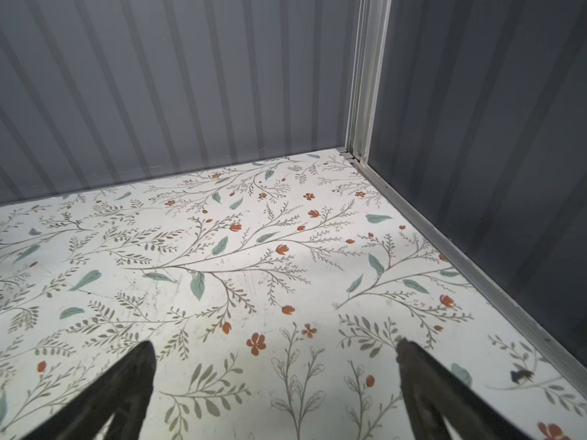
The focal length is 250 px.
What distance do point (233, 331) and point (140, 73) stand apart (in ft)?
1.277

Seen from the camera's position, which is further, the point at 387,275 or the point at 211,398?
the point at 387,275

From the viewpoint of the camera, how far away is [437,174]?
13.77 inches

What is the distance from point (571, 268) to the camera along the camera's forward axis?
226 mm

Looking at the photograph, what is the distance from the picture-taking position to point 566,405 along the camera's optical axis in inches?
6.98

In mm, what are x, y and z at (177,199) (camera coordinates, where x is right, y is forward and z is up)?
(-182, 375, 30)

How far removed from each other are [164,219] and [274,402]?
26.3 cm

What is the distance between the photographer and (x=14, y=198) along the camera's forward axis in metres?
0.416

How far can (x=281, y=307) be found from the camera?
235 mm

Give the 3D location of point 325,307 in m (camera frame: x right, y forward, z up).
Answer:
(0.029, 0.233, -0.076)

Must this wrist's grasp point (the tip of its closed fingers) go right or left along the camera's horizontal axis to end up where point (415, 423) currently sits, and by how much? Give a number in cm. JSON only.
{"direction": "right", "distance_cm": 5.6}

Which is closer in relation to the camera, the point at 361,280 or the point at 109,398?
the point at 109,398

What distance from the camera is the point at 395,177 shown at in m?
0.445

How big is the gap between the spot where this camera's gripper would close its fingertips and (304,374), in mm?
114

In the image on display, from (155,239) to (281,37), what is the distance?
1.145 ft

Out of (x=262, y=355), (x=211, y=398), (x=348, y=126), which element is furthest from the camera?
(x=348, y=126)

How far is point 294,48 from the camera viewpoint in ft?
1.341

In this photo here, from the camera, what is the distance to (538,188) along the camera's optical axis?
237 millimetres

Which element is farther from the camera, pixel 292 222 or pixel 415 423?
pixel 292 222

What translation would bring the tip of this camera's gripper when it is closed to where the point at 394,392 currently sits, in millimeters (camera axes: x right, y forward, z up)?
(77, 87, -66)

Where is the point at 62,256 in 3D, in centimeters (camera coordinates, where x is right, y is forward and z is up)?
(-28.5, 28.9, -4.2)

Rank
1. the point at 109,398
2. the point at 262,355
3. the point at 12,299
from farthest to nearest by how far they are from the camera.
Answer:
the point at 12,299 > the point at 262,355 > the point at 109,398

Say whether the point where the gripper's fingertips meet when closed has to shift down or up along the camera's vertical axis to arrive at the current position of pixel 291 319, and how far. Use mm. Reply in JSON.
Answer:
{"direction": "down", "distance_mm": 34}

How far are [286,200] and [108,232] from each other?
0.247m

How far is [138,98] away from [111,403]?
447 mm

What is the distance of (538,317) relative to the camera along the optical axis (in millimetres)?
263

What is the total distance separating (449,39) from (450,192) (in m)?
0.168
